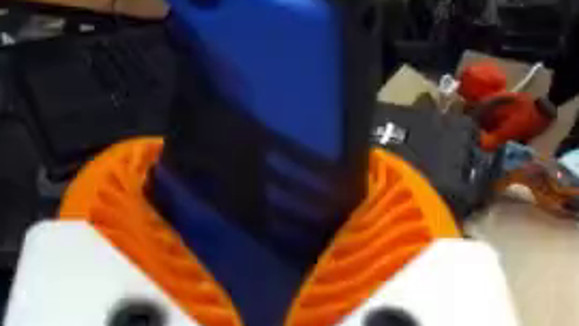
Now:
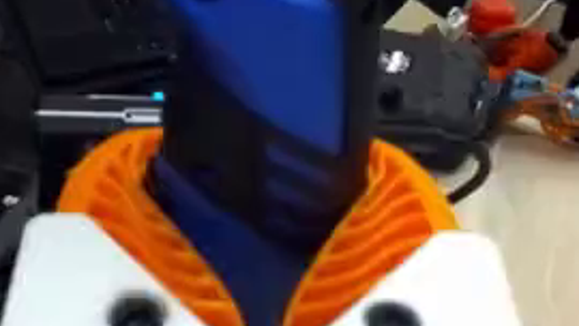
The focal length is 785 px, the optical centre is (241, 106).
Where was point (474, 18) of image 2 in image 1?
[466, 83]
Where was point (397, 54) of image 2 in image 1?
[391, 127]
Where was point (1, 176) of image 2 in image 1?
hidden
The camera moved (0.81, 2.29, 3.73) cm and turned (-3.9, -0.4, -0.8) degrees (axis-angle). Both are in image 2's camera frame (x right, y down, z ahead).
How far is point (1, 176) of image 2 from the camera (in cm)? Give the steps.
Match in image 1: hidden, so can't triangulate
Estimated depth ≈ 41.9 cm
